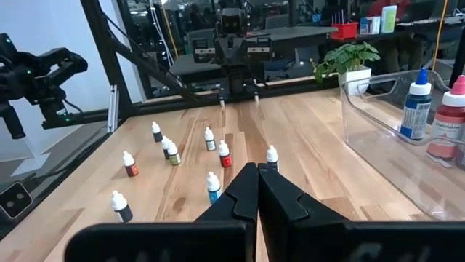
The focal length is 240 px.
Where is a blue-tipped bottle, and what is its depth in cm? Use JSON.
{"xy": [417, 105], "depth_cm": 38.5}
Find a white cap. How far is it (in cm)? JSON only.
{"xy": [223, 150], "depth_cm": 41.3}
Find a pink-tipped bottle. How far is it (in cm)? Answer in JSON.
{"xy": [449, 116], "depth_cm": 33.0}
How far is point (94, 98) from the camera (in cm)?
289.2
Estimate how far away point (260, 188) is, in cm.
8.5
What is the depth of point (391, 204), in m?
0.30
